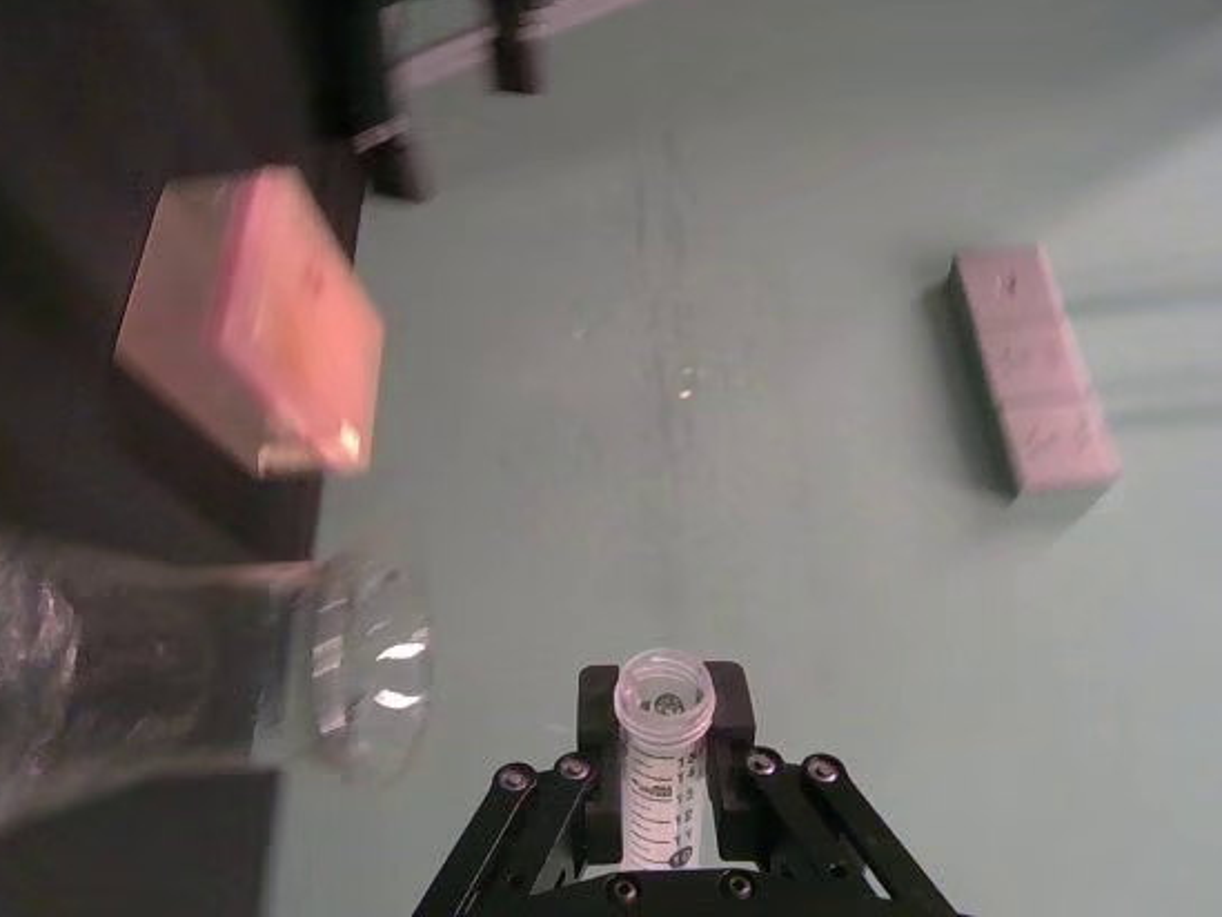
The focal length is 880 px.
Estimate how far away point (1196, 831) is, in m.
0.642
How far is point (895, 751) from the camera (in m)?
0.689
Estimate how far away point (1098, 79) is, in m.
0.982
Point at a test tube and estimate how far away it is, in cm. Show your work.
Pixel: (662, 688)
Edges: (622, 760), (704, 760)
Apparent span = 704 − 622 = 82 px
Physical span ≈ 1.4 cm
Depth = focal length × physical span / apparent span = 880 × 1.4 / 82 = 15.0 cm
